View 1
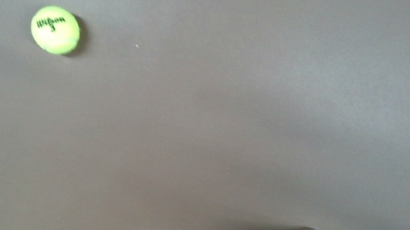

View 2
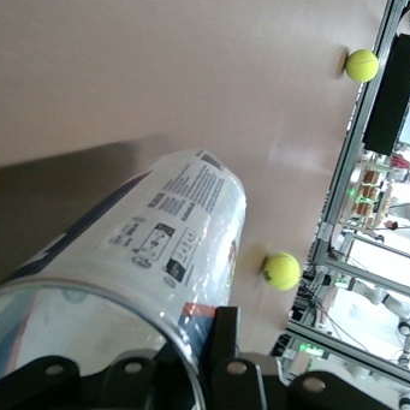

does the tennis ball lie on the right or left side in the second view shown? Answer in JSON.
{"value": "right"}
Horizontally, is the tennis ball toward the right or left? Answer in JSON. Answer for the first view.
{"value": "left"}
